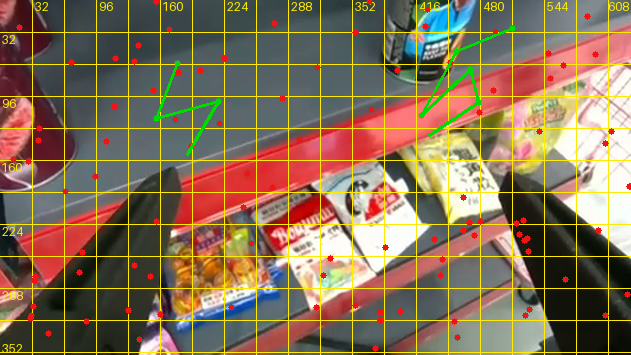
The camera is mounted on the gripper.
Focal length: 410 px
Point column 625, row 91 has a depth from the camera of 775 mm.
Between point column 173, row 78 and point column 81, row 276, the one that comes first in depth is point column 81, row 276.
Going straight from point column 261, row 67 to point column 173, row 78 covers 76 mm.
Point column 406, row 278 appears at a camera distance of 734 mm.
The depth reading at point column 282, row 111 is 339 mm.
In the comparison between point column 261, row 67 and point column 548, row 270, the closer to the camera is point column 548, row 270.
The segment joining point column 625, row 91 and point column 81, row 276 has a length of 943 mm.
